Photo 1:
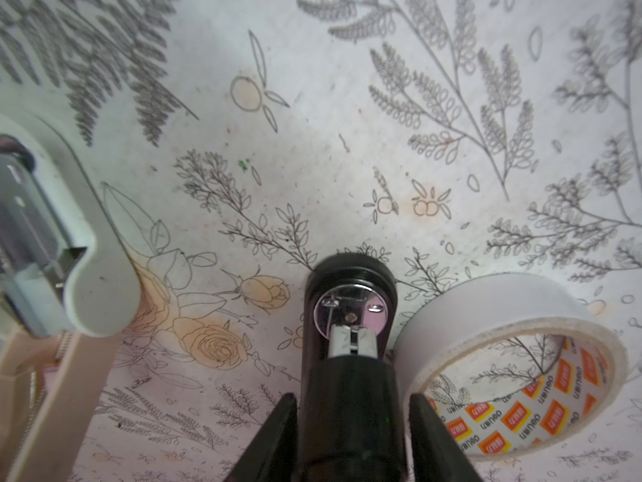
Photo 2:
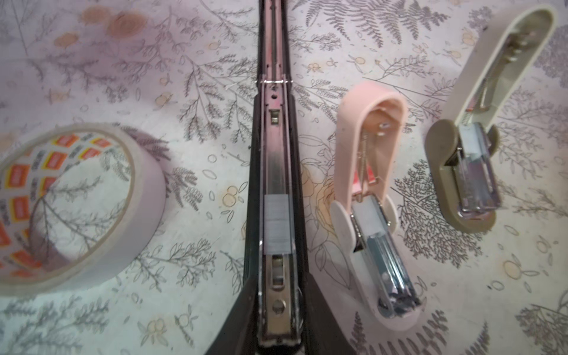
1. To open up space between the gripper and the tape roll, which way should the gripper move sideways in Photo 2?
right
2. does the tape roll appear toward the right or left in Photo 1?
right
